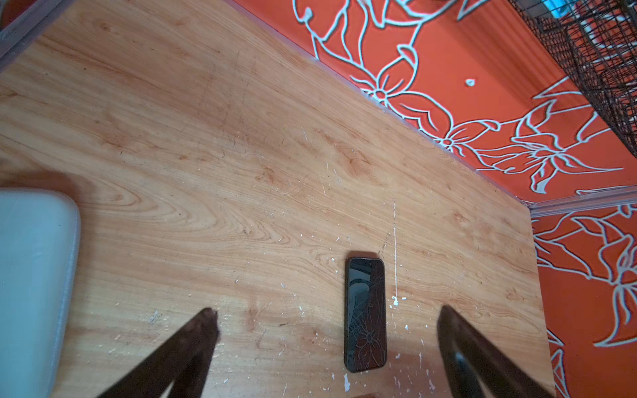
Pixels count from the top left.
lateral delta fingertips to the phone
The side-to-side move that centers the gripper on the phone is 6.8cm to the right.
What is the projected distance from the fingertips to the phone along the approach direction?
Moving straight along its axis, the tool tip reaches the level of the phone after 16.3cm.
